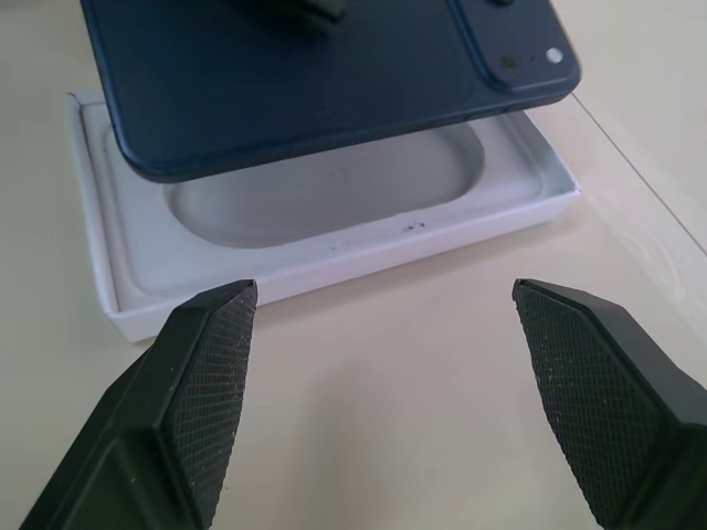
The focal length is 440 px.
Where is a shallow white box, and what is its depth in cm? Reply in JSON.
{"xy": [313, 221], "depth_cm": 17.3}
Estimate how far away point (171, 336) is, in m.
0.069
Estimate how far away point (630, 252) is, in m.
0.191
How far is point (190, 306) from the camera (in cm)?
7.7
